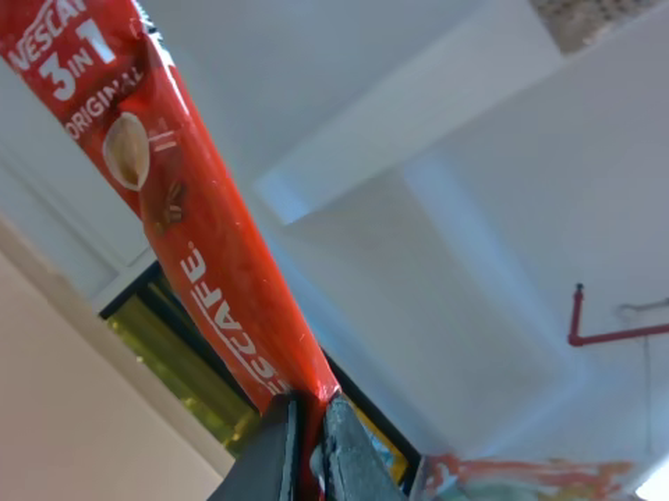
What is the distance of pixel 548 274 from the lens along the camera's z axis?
6.454 ft

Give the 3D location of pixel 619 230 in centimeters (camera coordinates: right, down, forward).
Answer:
(109.0, -7.8, 178.1)

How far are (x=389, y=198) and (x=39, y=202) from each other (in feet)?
4.50

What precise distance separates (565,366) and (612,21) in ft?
5.12

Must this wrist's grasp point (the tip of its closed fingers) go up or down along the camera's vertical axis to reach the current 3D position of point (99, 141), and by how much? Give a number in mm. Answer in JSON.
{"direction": "up", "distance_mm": 55}

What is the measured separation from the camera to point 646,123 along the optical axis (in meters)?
1.55

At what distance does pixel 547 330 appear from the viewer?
2.12 meters

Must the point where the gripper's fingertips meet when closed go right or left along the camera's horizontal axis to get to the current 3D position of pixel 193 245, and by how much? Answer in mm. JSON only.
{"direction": "left", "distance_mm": 22}

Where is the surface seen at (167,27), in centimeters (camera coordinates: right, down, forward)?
(-64.7, -86.8, 170.8)

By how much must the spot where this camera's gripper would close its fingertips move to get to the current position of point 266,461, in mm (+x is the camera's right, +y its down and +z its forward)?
(-4, -4, -30)

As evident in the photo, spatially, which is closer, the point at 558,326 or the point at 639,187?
the point at 639,187

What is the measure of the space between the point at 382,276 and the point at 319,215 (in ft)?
1.38

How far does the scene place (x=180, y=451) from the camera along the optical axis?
25.87 inches

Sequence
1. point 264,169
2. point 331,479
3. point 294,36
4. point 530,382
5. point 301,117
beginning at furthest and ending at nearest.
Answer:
point 530,382, point 264,169, point 301,117, point 294,36, point 331,479

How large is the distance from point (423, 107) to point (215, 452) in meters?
1.20

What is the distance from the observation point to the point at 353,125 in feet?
5.22

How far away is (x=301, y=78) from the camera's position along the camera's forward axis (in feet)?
5.63

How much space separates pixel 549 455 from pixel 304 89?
212.8 centimetres

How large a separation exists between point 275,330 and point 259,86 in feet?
6.01

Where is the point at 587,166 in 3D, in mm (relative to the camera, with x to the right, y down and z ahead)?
(916, -306, 1681)

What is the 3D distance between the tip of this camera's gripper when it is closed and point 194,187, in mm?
52

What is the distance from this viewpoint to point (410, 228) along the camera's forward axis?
2002mm

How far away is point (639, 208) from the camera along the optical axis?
67.55 inches

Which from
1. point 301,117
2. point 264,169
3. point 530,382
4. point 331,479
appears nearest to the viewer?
point 331,479

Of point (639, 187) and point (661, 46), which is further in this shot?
point (639, 187)

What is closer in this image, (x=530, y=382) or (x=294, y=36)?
(x=294, y=36)

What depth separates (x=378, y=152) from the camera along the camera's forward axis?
1621 mm
